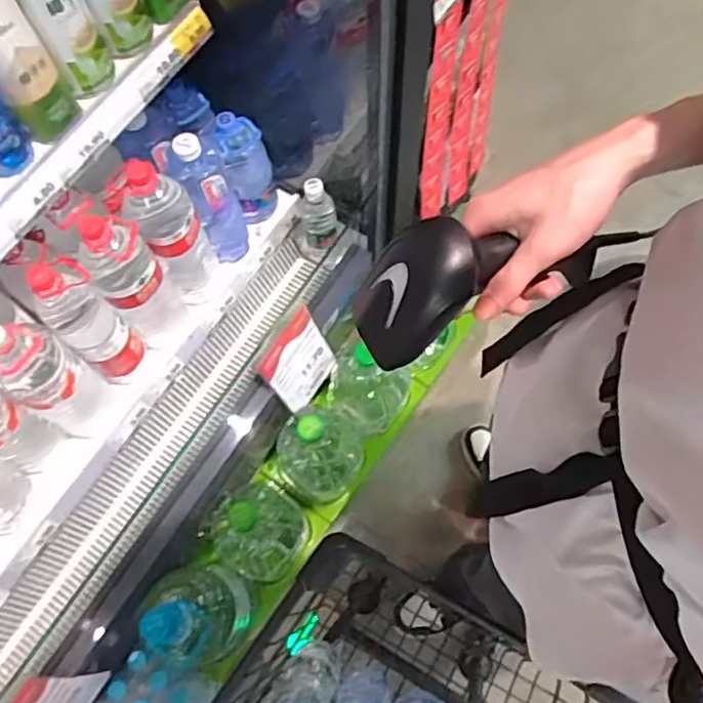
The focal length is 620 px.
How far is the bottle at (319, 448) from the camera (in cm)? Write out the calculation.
Edges: (319, 404), (319, 504)
Physical size ≈ 19.7 cm
Apparent size = 504 - 404 = 100 px
Depth = focal length * physical size / apparent size = 620 * 19.7 / 100 = 122.1 cm
